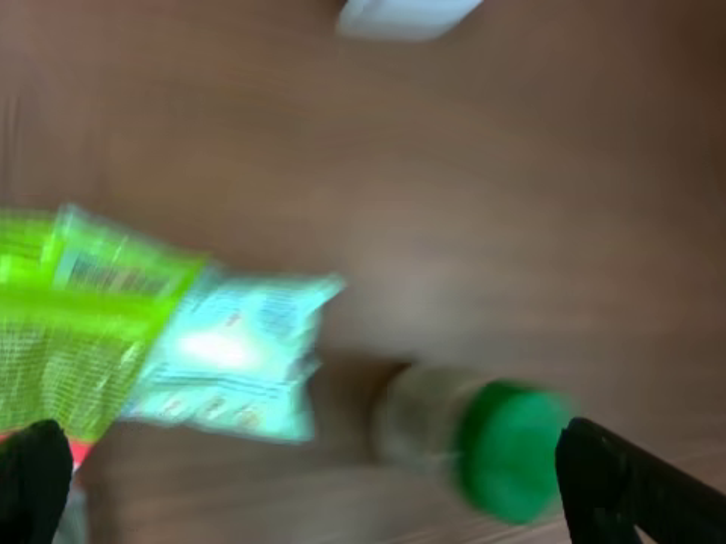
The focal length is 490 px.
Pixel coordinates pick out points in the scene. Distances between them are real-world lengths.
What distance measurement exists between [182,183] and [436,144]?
0.468 ft

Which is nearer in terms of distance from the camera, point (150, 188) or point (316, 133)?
point (150, 188)

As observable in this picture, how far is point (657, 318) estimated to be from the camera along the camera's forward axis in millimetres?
409

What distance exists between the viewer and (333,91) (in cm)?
24.2

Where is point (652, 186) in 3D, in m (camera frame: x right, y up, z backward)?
(0.218, 0.065, -0.393)

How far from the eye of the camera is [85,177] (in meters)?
0.18

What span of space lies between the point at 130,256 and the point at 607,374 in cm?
34.7

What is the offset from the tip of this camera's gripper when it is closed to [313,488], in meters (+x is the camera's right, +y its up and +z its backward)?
(-0.016, -0.078, -0.156)

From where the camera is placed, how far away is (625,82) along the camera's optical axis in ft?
1.20

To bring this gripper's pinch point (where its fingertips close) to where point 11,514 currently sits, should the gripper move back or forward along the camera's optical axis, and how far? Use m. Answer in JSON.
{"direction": "back", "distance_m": 0.021}

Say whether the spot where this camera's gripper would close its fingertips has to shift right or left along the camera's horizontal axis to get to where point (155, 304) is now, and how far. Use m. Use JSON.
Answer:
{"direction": "left", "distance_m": 0.064}

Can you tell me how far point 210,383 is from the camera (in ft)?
0.63

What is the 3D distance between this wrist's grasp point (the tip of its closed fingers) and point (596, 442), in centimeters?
5.0

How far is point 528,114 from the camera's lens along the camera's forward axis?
1.035ft

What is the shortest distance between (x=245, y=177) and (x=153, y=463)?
133mm

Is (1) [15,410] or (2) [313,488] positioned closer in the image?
(1) [15,410]

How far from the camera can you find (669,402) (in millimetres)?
427

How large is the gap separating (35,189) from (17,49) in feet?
0.17

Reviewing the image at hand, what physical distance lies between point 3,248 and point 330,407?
166mm

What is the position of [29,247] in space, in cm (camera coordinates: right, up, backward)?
(-10.1, 0.8, -13.8)

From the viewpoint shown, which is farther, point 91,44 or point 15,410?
point 91,44

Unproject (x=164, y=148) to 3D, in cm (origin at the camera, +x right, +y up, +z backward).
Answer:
(-8.4, 5.2, -20.0)

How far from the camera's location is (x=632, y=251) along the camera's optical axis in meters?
0.39

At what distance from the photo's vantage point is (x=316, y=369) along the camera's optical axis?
247 millimetres

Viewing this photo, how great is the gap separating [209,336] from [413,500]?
169 mm

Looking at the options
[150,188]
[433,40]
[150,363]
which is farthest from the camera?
[433,40]

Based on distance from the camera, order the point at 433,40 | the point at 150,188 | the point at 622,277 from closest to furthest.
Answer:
1. the point at 150,188
2. the point at 433,40
3. the point at 622,277
